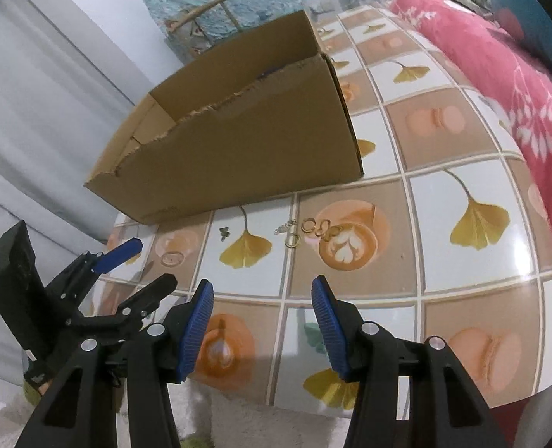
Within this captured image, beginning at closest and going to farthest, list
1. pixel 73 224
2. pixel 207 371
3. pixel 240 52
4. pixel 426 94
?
pixel 207 371, pixel 426 94, pixel 240 52, pixel 73 224

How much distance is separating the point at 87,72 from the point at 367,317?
1.912 m

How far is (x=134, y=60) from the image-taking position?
3.622 feet

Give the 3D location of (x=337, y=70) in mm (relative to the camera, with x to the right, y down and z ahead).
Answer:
(95, -229, 295)

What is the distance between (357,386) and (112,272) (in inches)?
13.75

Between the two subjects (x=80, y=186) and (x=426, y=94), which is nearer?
(x=426, y=94)

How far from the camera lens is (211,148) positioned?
171 mm

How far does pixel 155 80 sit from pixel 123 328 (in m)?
1.750

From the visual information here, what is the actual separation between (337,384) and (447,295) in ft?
0.293

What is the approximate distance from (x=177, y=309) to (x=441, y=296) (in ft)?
0.492

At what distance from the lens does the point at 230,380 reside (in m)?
0.151

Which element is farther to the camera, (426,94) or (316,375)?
(426,94)

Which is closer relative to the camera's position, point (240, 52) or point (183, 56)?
point (240, 52)

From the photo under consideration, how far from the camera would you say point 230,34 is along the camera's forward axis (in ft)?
4.557

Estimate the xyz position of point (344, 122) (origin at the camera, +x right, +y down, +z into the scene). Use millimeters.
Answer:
(46, -67, 144)

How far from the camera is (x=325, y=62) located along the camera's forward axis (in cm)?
10.8

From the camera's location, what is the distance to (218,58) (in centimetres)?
28.4

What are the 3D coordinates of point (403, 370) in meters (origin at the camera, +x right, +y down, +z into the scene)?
(0.047, 0.052, 0.064)

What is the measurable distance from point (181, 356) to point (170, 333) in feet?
0.037

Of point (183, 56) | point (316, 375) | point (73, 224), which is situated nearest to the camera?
point (316, 375)

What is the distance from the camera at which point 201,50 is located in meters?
1.363

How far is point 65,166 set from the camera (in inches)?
35.75

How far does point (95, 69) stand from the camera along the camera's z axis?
103.6cm
